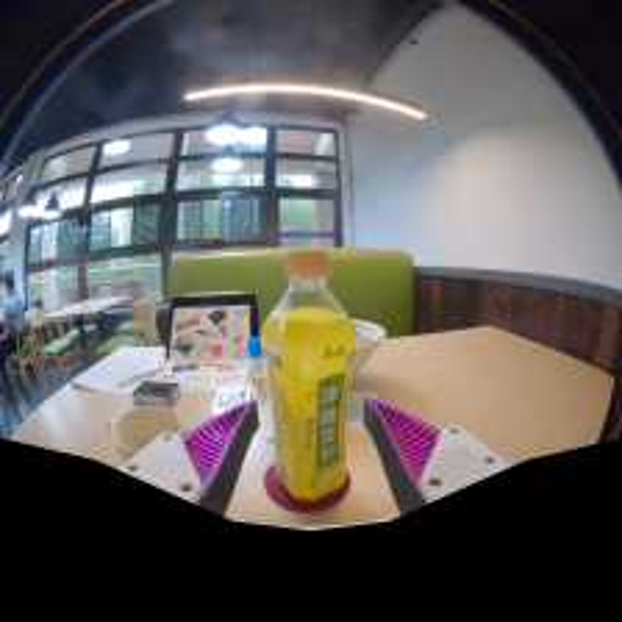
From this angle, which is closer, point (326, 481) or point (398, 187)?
point (326, 481)

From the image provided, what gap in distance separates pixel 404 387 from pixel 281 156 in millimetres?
3317

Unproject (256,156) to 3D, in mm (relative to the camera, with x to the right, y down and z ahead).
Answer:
(-747, -2050, 2726)

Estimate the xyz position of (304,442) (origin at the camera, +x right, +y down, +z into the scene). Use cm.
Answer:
(-0.6, 8.9, 14.4)

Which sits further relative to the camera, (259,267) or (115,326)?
(115,326)

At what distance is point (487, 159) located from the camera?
2.816 feet

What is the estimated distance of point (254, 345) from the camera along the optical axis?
46.1 cm

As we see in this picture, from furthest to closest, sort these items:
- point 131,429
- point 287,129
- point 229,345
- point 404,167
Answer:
point 287,129 → point 404,167 → point 229,345 → point 131,429

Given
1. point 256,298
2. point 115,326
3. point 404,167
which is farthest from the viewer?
point 115,326

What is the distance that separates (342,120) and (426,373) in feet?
11.910

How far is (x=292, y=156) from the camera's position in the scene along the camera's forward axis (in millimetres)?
2843

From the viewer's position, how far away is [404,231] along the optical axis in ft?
6.182

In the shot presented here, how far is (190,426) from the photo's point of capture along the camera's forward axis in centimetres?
29.1

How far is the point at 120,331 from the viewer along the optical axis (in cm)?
188.0

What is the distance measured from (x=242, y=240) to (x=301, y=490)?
3.034 meters

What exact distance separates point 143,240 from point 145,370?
280.4 cm

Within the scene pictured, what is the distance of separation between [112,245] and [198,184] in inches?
55.45

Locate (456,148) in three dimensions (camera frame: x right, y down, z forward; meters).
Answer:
(0.927, -1.035, 1.070)

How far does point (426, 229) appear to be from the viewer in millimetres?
1588

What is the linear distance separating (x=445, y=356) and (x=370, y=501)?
1.548 ft

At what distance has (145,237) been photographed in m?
2.412

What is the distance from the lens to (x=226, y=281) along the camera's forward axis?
1154 millimetres

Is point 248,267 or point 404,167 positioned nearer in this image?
point 248,267
